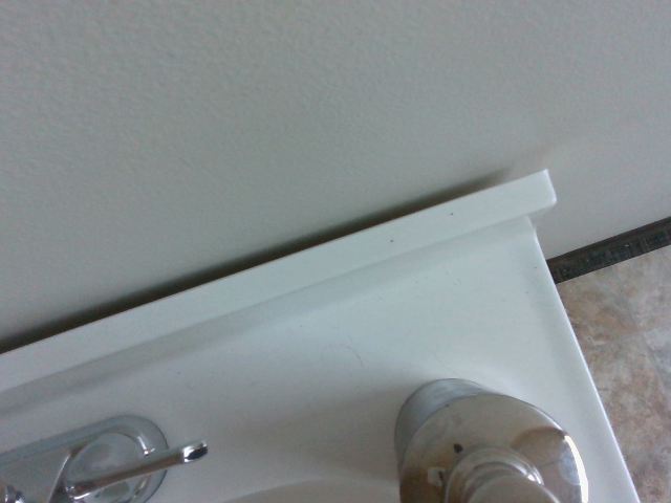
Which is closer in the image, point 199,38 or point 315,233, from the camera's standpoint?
point 199,38

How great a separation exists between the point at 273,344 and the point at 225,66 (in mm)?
223

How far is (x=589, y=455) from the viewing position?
337mm

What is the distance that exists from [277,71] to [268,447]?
9.46 inches

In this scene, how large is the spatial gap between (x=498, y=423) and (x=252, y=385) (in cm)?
16.8

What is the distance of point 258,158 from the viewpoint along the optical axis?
0.206 metres

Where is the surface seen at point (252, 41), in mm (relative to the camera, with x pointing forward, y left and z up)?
(145, 19, 46)

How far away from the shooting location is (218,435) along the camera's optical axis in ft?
1.136

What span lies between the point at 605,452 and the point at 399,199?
174mm

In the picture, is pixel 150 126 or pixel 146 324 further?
pixel 146 324

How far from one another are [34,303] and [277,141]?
0.152m

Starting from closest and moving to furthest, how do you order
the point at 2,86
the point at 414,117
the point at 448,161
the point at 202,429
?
the point at 2,86, the point at 414,117, the point at 448,161, the point at 202,429

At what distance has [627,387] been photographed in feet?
4.334

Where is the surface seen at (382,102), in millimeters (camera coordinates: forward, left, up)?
(196, -14, 44)

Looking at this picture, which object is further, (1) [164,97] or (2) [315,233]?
(2) [315,233]

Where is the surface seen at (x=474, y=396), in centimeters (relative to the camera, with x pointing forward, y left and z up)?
(22.0, -4.7, -5.2)

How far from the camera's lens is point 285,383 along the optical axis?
0.348m

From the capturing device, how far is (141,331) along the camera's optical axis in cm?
30.7

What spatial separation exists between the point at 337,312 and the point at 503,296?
0.302 feet

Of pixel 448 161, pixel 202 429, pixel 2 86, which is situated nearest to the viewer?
pixel 2 86

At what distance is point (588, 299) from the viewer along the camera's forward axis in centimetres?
134.1

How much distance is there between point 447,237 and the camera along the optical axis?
305 millimetres

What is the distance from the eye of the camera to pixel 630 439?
4.292ft
